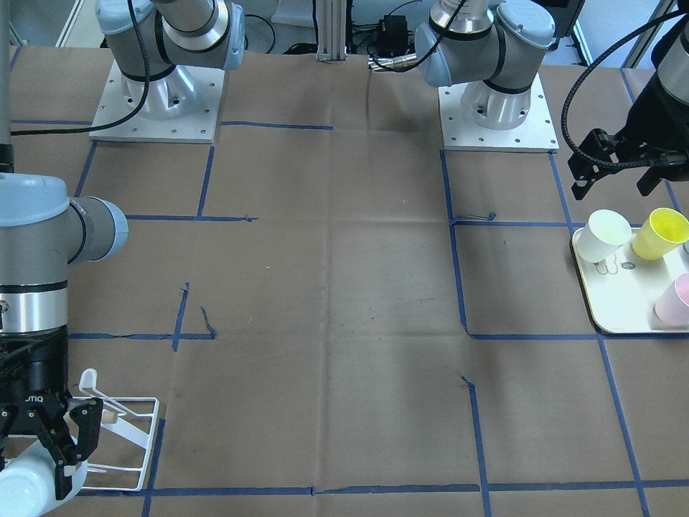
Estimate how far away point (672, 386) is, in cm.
83.9
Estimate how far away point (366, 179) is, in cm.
103.0
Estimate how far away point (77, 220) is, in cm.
52.4
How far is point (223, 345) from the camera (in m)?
0.836
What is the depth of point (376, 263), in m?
0.935
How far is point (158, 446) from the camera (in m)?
0.756
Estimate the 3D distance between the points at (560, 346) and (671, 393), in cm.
19.1
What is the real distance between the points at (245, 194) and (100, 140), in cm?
33.8
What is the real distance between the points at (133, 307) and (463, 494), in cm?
62.1
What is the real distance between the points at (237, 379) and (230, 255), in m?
0.238
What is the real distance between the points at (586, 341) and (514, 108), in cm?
51.1
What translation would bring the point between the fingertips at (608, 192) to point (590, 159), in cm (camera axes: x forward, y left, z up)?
-8.4, 6.2, 2.5
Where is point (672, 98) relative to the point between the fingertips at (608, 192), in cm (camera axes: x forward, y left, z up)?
-15.8, 1.4, 6.9
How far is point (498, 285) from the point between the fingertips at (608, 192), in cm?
31.3
